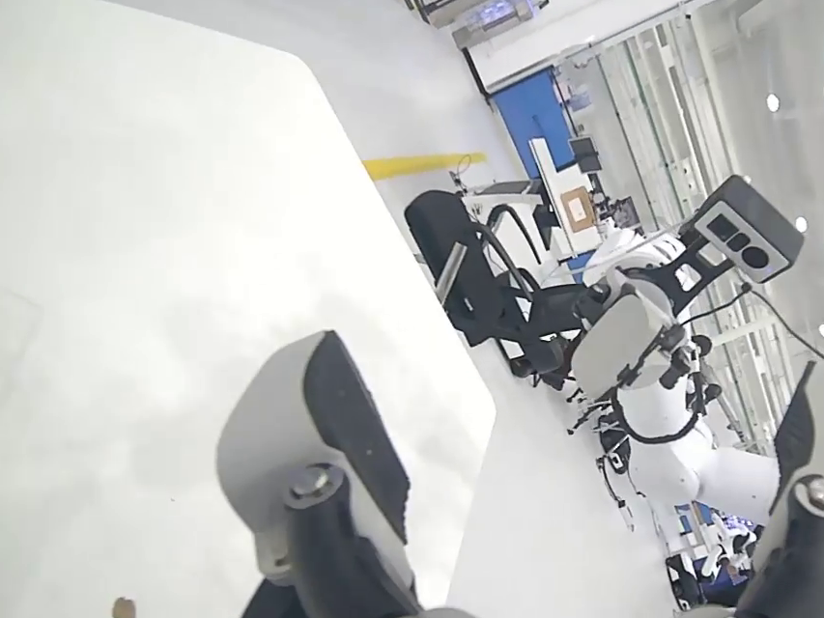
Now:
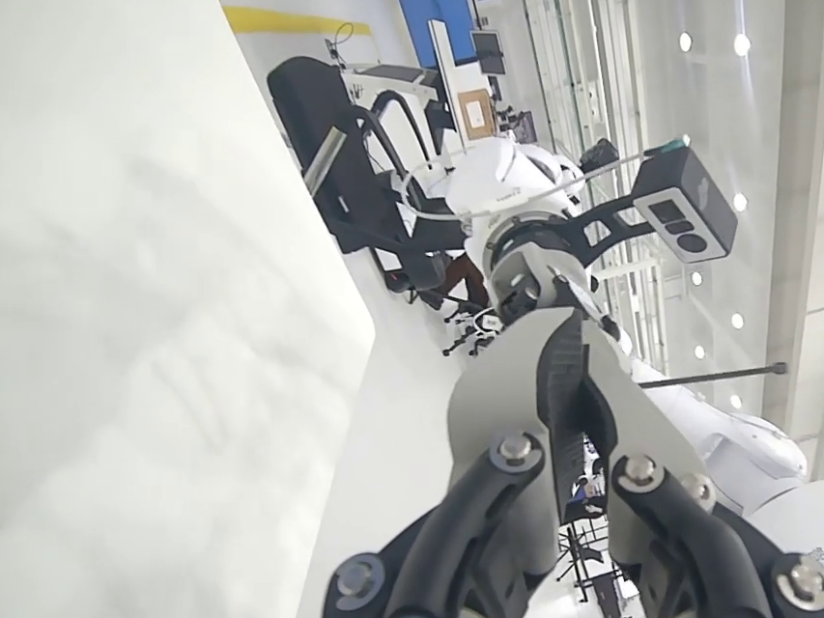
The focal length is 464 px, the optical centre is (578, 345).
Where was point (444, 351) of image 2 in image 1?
[569, 430]
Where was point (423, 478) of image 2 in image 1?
[557, 558]
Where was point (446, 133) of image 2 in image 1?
[554, 230]
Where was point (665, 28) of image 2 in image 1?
[749, 95]
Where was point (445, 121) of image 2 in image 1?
[551, 220]
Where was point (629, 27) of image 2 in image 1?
[714, 102]
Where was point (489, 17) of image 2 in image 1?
[584, 124]
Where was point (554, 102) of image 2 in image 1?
[652, 184]
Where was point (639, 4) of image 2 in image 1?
[721, 79]
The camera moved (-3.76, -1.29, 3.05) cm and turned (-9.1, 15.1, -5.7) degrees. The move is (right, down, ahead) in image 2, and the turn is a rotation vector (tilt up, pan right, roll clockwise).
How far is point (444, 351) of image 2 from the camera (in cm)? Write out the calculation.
Same point in image 1: (569, 430)
Lens distortion: small
Corrected for the turn = (569, 430) rotated by (9.1, -15.1, 5.7) degrees = (439, 349)
Disparity in x = 439 - 444 = -5 px, too small to triangulate
Estimated depth: about 377.3 cm
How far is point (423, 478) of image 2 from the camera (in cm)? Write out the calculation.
Same point in image 1: (557, 558)
Lens distortion: small
Corrected for the turn = (557, 558) rotated by (9.1, -15.1, 5.7) degrees = (417, 473)
Disparity in x = 417 - 423 = -6 px, too small to triangulate
Estimated depth: about 279.5 cm
